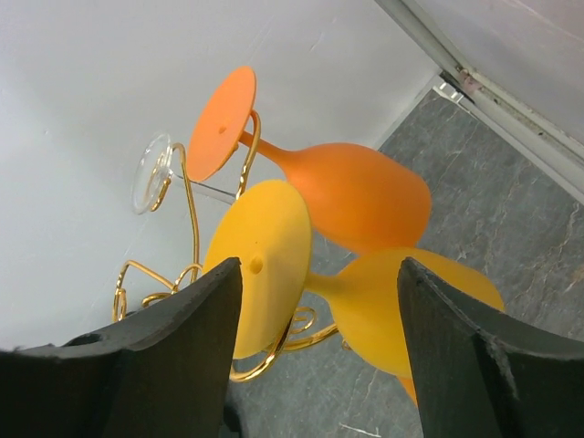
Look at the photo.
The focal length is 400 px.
Is the point at (459, 181) more remote from the camera than the point at (393, 94)? Yes or no? No.
How far is the point at (46, 140) from me, looking through this camera? Around 49.2cm.
I want to know how far the point at (43, 120) is from the camera. Around 47.7cm.
